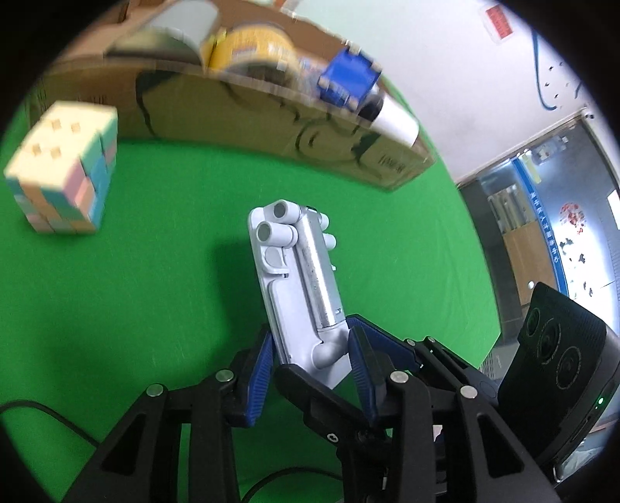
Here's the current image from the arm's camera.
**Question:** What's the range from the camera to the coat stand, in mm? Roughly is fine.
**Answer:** There isn't a coat stand in this view.

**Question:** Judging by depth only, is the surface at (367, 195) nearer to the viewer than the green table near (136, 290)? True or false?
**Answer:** False.

